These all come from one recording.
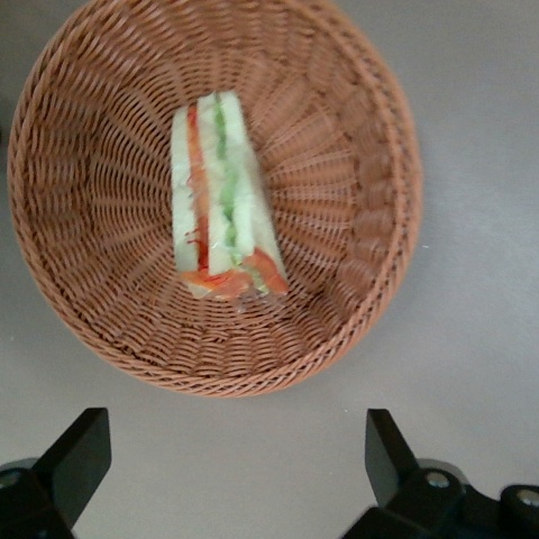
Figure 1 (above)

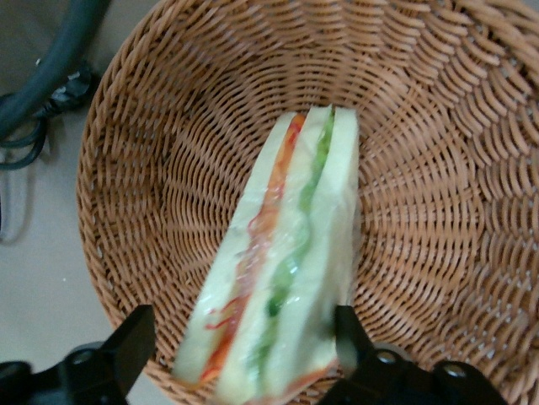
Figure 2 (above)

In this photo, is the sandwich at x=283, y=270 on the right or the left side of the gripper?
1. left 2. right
2.
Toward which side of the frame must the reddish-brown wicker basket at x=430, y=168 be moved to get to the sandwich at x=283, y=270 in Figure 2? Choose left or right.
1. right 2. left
2.
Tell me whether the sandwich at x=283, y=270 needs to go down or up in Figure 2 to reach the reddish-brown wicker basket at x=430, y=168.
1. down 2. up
2.
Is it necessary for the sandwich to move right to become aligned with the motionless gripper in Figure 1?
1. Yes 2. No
1.
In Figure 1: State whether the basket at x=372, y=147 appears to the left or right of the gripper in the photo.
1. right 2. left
1.
